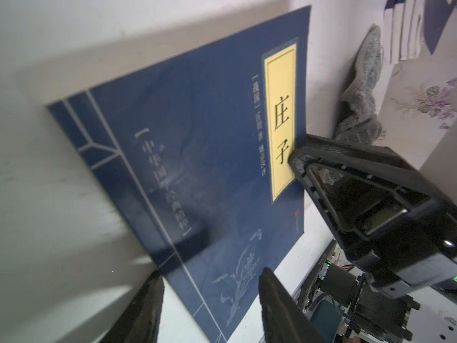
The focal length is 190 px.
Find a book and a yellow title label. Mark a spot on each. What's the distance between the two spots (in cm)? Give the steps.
Book: at (185, 135), depth ≈ 7.6 cm
Yellow title label: at (280, 65), depth ≈ 10.4 cm
Offset in the image plane ≈ 6.2 cm
Depth offset = 10.4 - 7.6 = 2.8 cm
Straight-line distance = √(offset in the image plane² + depth offset²) = √(6.2² + 2.8²) = 6.8 cm
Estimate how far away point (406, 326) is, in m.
0.32
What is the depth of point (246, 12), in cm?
8.1
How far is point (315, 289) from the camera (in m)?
0.40
